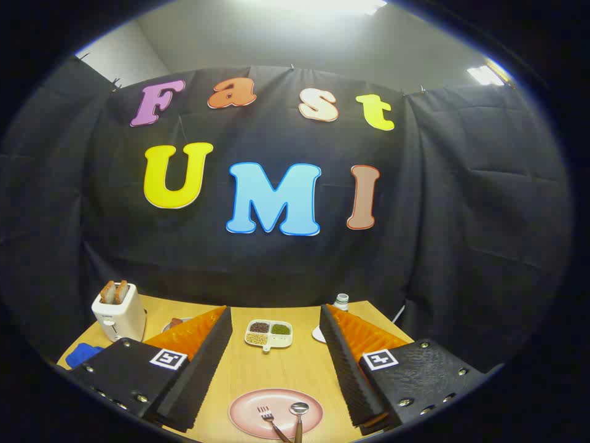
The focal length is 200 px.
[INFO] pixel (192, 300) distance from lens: 73.2 cm
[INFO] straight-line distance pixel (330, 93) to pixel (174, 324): 123.2 cm
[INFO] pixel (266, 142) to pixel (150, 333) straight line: 90.4 cm
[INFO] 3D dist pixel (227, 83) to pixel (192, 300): 111.3 cm
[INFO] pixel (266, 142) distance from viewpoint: 72.0 cm
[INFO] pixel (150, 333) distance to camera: 43.7 cm
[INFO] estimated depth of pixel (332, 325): 11.1 cm
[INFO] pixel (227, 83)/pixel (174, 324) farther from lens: Pixel (227, 83)
